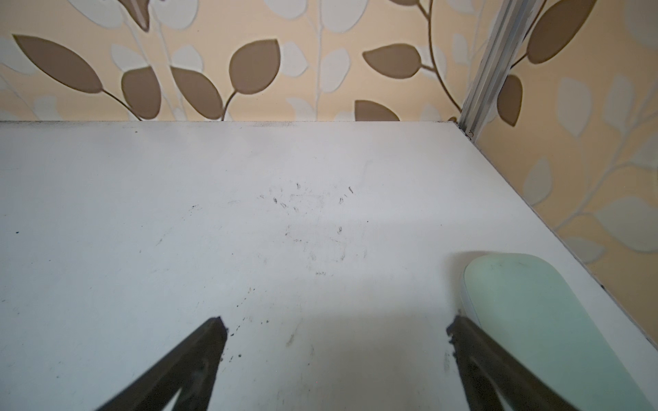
spatial distance point (346,260) to the green case @ (534,312) = 14.5 cm
the green case @ (534,312) vs point (558,215) closest = The green case @ (534,312)
camera range to point (267,382) = 16.2 cm
